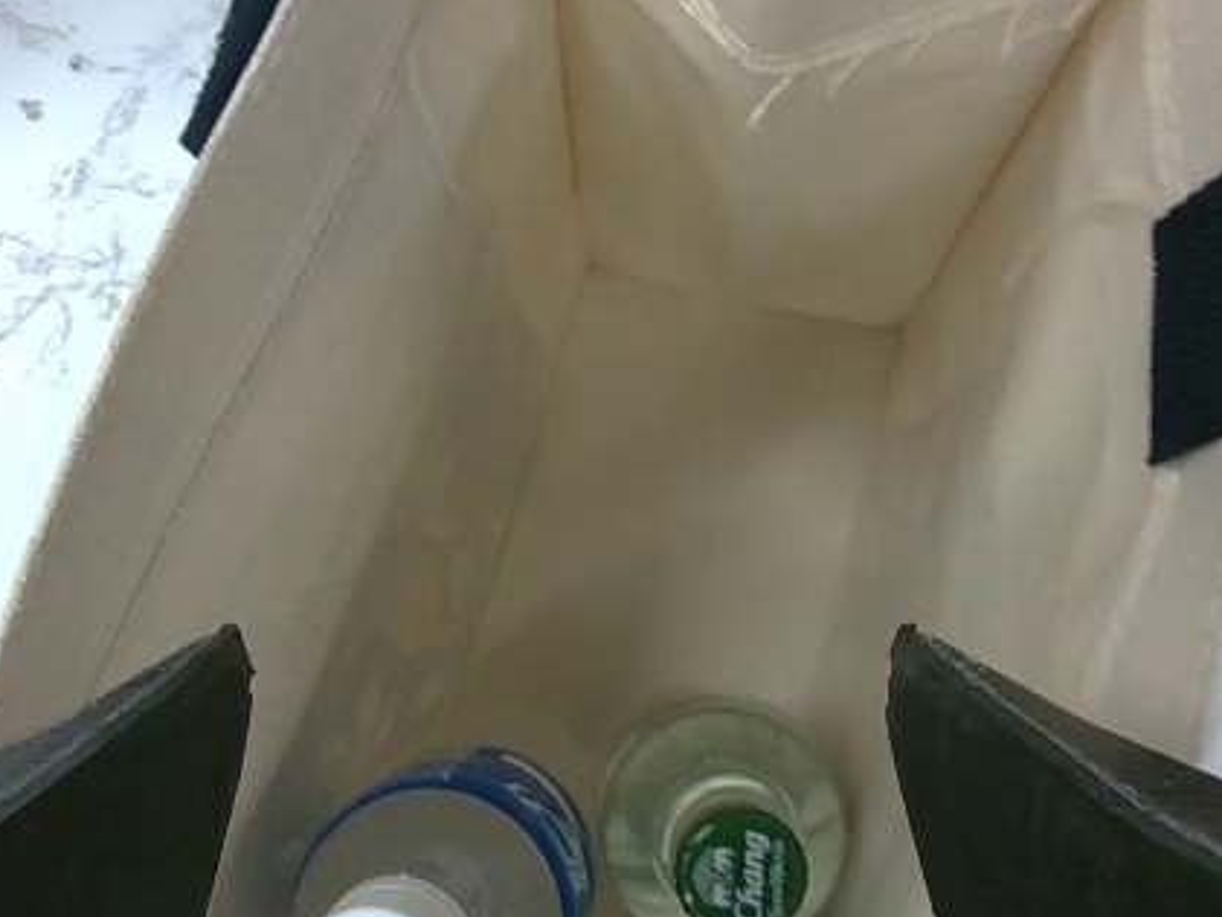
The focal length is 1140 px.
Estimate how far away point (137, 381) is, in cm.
17.0
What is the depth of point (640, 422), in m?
0.408
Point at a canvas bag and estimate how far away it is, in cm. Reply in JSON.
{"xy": [637, 320], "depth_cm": 41.0}
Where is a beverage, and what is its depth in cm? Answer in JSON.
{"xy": [721, 811], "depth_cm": 23.2}
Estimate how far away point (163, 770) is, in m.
0.120
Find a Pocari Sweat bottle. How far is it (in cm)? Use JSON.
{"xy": [445, 892], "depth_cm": 21.7}
